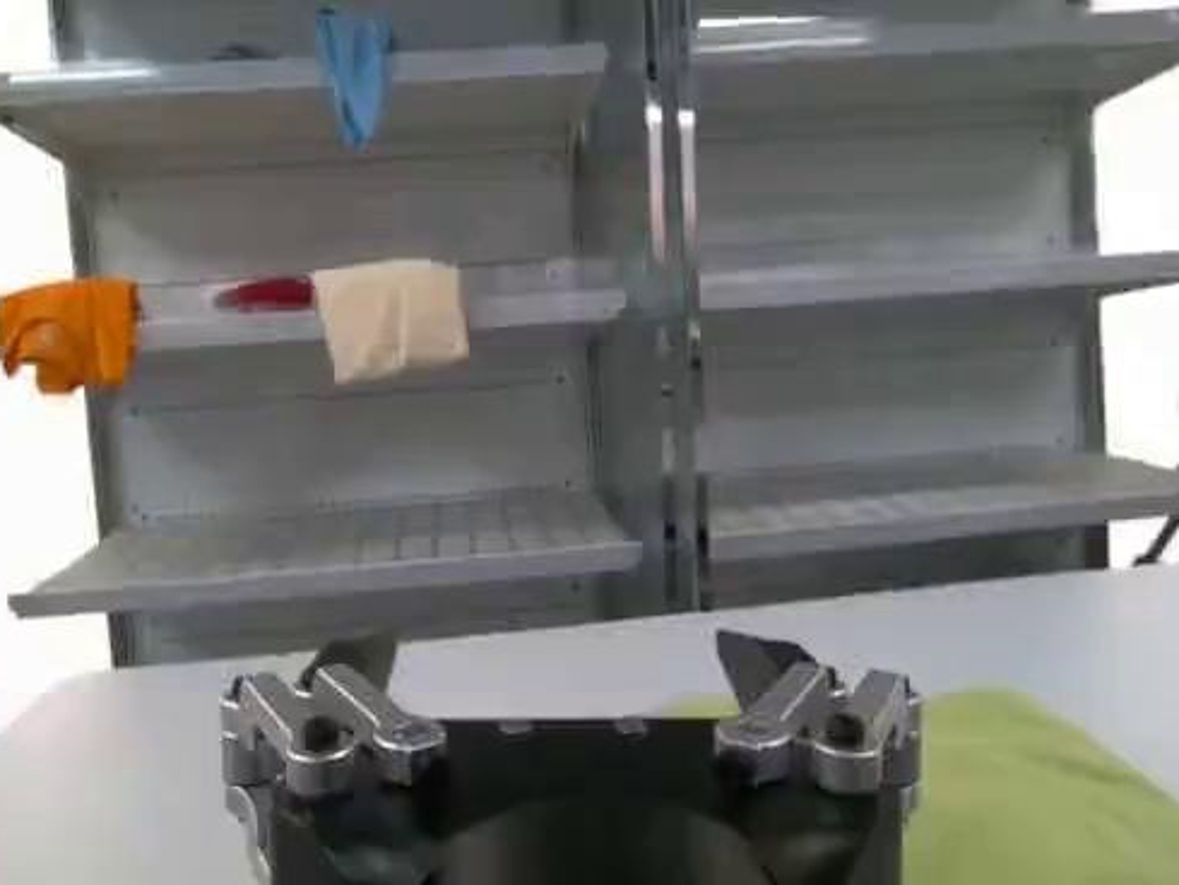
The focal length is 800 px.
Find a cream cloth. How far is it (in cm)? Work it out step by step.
Pixel: (390, 318)
Endpoints: (324, 328), (465, 307)
Size in pixels = √((465 − 324)² + (328 − 307)²) = 143 px
Actual size ≈ 19.4 cm
Distance = focal length × actual size ÷ size in pixels = 800 × 19.4 ÷ 143 = 108.5 cm
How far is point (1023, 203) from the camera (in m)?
1.537
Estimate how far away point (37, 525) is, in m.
1.603
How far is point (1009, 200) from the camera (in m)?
1.534
